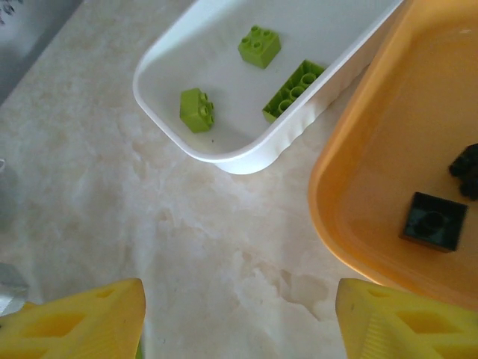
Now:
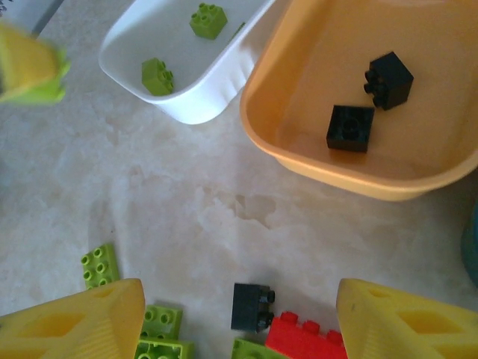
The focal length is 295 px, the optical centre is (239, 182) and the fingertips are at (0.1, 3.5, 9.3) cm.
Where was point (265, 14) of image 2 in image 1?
[338, 71]
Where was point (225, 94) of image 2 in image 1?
[278, 149]
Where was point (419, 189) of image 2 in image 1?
out of view
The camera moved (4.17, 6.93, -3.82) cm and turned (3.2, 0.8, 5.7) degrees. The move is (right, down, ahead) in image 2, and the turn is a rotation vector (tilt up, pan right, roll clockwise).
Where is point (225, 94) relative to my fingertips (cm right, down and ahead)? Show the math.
Same point in image 1: (278, 149)
Lens distortion: small
Corrected for the turn = (278, 149) rotated by (-3.2, -0.8, -5.7) degrees = (271, 162)
Parallax in y = 162 - 94 = 68 px
Pixels from centre = 162 - 182 = -20 px
Depth = (focal length * move down - pixels from centre * move ahead) / parallax = (295 * 6.93 - (-20) * (-3.82)) / 68 = (2044.35 - 76.4) / 68 = 1967.95 / 68 = 28.9 cm
Right of the camera = (x - centre x) * depth / focal length = (225 - 239) * 28.9 / 295 = -1.4 cm
Down from the camera = (y - centre y) * depth / focal length = (94 - 182) * 28.9 / 295 = -8.6 cm
Offset = (right, down, depth) - fingertips = (-1.4, -8.6, 28.9) - (0.1, 3.5, 9.3) = (-1.5, -12.1, 19.6) cm
Between the fingers? no
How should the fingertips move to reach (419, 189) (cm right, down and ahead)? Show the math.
Same point in image 1: out of view, so can't triangulate
Depth: about 16.5 cm
Right of the camera = (x - centre x) * depth / focal length = (419 - 239) * 16.5 / 295 = 10.1 cm
Down from the camera = (y - centre y) * depth / focal length = (189 - 182) * 16.5 / 295 = 0.4 cm
Offset = (right, down, depth) - fingertips = (10.1, 0.4, 16.5) - (0.1, 3.5, 9.3) = (10.0, -3.1, 7.2) cm
Between the fingers? no
